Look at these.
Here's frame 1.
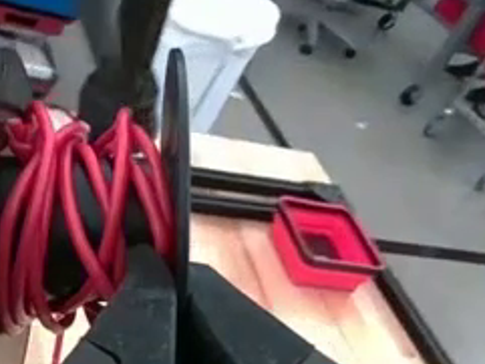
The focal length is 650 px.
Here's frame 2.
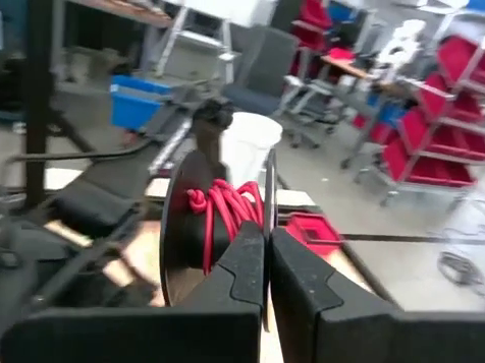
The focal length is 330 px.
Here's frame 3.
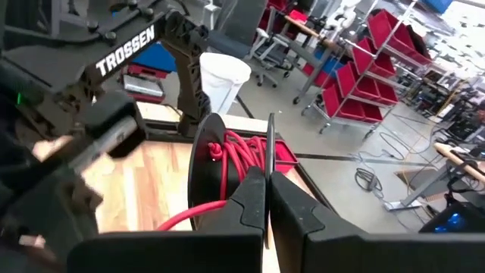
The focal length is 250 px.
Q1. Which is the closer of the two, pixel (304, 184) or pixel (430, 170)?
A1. Pixel (304, 184)

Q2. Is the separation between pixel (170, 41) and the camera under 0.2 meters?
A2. No

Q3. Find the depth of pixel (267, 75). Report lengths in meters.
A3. 4.01 meters

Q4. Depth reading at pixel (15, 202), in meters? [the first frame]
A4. 0.11 meters

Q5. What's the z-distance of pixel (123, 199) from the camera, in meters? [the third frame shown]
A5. 0.49 meters

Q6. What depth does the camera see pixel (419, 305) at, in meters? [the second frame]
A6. 2.08 meters

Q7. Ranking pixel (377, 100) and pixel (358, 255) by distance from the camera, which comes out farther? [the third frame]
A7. Pixel (377, 100)

